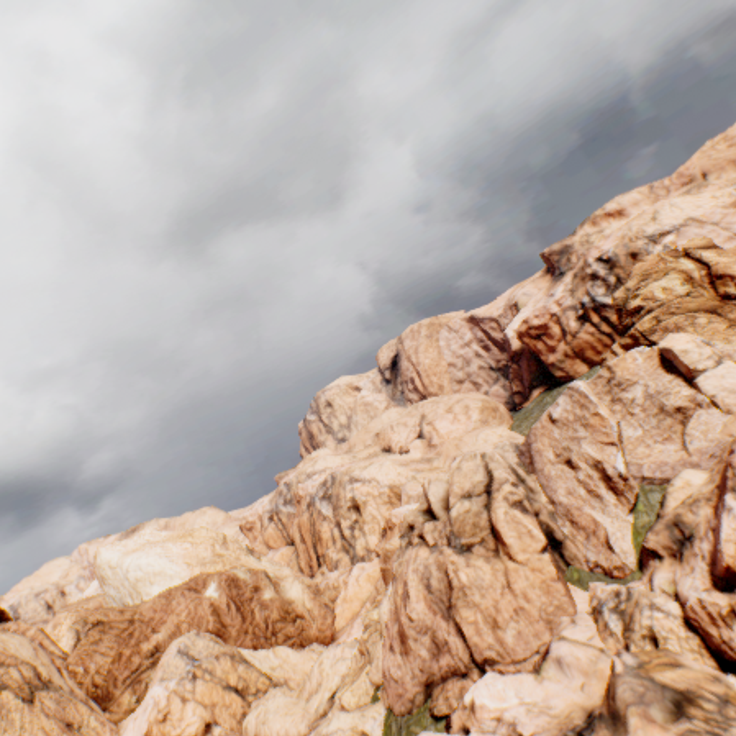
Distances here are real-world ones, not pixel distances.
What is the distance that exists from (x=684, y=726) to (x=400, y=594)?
15.1 meters

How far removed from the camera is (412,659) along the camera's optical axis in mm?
29023

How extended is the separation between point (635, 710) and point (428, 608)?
11338 mm

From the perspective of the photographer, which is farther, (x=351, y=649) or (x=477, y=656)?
(x=351, y=649)

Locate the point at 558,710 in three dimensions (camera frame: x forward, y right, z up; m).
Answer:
(22.14, 6.84, -12.54)

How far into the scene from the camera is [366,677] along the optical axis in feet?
112

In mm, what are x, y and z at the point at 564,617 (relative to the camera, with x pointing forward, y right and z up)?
(25412, 8301, -10606)

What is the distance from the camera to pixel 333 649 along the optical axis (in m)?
41.3

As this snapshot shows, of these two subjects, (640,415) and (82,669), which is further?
(82,669)

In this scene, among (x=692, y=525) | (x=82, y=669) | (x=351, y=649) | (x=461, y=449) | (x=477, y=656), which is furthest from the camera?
(x=461, y=449)

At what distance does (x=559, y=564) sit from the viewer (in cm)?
2768

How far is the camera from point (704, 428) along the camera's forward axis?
85.5 ft

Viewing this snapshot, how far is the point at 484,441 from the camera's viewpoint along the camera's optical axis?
253 ft

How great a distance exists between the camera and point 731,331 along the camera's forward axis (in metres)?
28.3

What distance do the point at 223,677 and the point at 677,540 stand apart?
34.7 meters

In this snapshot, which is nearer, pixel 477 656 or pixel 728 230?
pixel 477 656

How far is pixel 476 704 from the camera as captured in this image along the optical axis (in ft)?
78.6

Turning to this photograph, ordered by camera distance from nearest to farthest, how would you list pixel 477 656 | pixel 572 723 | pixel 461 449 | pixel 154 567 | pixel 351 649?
pixel 572 723, pixel 477 656, pixel 351 649, pixel 154 567, pixel 461 449

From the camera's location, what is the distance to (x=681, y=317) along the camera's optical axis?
1163 inches

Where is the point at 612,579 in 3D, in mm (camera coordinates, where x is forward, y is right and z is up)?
(25962, 10585, -9144)

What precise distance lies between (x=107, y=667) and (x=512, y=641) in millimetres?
35357

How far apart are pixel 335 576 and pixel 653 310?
164ft

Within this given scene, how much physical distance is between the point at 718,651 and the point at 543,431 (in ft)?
38.6
